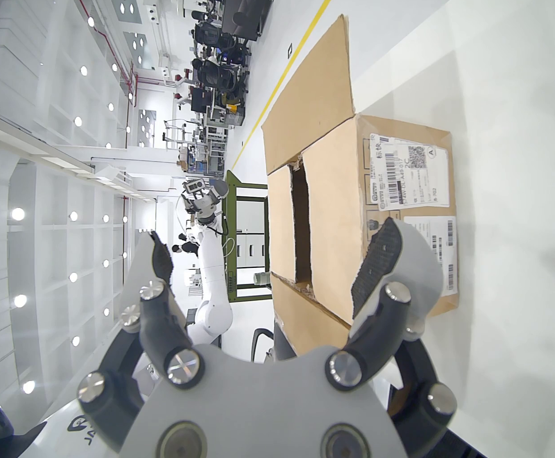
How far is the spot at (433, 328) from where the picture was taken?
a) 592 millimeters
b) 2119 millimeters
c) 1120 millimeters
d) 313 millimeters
d
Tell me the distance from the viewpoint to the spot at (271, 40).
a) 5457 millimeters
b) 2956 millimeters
b
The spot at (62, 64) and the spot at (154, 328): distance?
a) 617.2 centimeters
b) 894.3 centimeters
a
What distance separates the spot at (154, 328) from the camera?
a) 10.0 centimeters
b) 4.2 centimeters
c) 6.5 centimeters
c
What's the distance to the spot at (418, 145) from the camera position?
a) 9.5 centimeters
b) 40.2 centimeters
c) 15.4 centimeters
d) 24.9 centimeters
d
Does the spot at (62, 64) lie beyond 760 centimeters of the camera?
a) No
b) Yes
a
